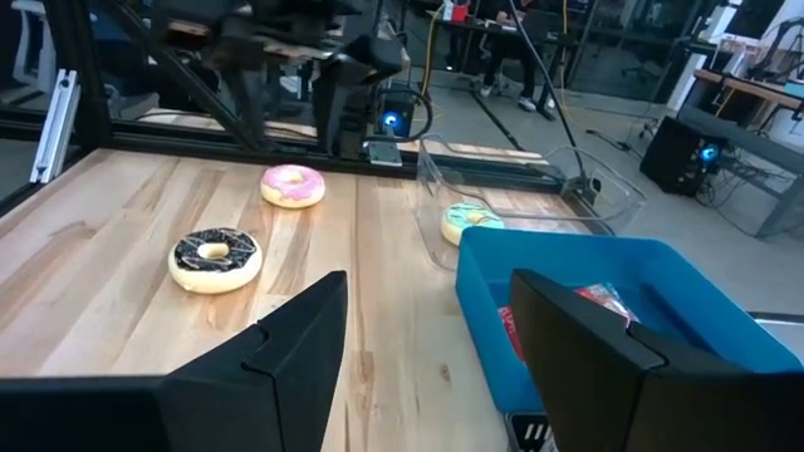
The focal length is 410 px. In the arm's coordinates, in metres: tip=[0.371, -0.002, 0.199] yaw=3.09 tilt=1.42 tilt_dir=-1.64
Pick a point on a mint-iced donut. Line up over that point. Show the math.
Mint-iced donut: pixel (465, 215)
Spot straight below the gripper: below the image
Error right in the image ~ 0.088 m
Error up in the image ~ 0.361 m
Image right, in the arm's axes = (cos(yaw), sin(yaw)) = (cos(3.09), sin(3.09)) = (-0.999, 0.052)
Image up, in the arm's axes = (-sin(yaw), cos(yaw)) = (-0.052, -0.999)
Move = error right * image right + error up * image up = 0.088 * (-0.999, 0.052) + 0.361 * (-0.052, -0.999) = (-0.107, -0.356) m
Goal = tip + move = (0.371, -0.002) + (-0.107, -0.356) = (0.264, -0.358) m
Distance to move = sqrt((-0.107)**2 + (-0.356)**2) = 0.372 m
Lined up before the move (within 0.02 m)? 0.372 >= 0.02, so no
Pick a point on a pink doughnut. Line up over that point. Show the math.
Pink doughnut: pixel (292, 187)
Spot straight below the gripper: below the image
Error right in the image ~ -0.133 m
Error up in the image ~ 0.392 m
Image right, in the arm's axes = (cos(yaw), sin(yaw)) = (cos(3.09), sin(3.09)) = (-0.999, 0.052)
Image up, in the arm's axes = (-sin(yaw), cos(yaw)) = (-0.052, -0.999)
Move = error right * image right + error up * image up = -0.133 * (-0.999, 0.052) + 0.392 * (-0.052, -0.999) = (0.112, -0.399) m
Goal = tip + move = (0.371, -0.002) + (0.112, -0.399) = (0.483, -0.401) m
Distance to move = sqrt(0.112**2 + (-0.399)**2) = 0.414 m
Lined up before the move (within 0.02 m)? 0.414 >= 0.02, so no
